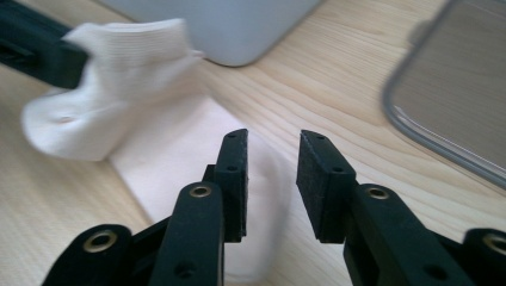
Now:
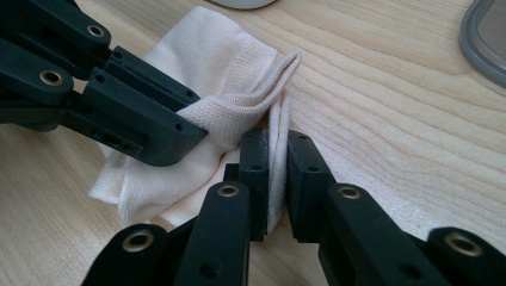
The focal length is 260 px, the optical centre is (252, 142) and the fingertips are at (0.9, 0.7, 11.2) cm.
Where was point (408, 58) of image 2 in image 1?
[347, 112]
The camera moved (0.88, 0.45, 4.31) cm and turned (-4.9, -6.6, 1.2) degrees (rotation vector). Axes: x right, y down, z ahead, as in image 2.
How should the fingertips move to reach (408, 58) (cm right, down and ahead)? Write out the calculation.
In image 1: (347, 112)
Lens distortion: small
With the camera's turn undone = (347, 112) rotated by (4.9, 6.6, -1.2) degrees = (383, 85)
Disparity in y = 85 - 58 = 27 px
Pixels from centre = 85 - 142 = -57 px
Depth = (focal length × move down - pixels from centre × move ahead) / disparity = (260 × 0.45 - (-57) × 4.31) / 27 = (117 - (-245.67)) / 27 = 362.67 / 27 = 13.4 cm
Right of the camera = (x - centre x) × depth / focal length = (408 - 252) × 13.4 / 260 = 8.0 cm
Down from the camera = (y - centre y) × depth / focal length = (58 - 142) × 13.4 / 260 = -4.3 cm
From the fingertips = (right, down, depth) - fingertips = (8.0, -4.3, 13.4) - (0.9, 0.7, 11.2) = (7.1, -5.0, 2.2) cm
Between the fingers? no
